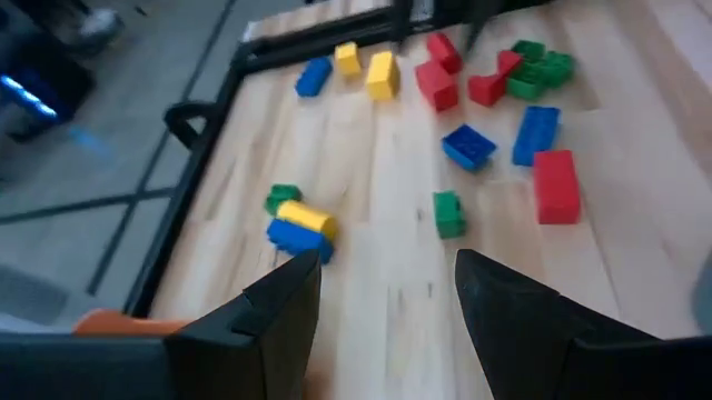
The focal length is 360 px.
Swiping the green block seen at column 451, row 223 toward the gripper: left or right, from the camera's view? left
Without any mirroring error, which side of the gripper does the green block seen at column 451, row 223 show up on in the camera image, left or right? right
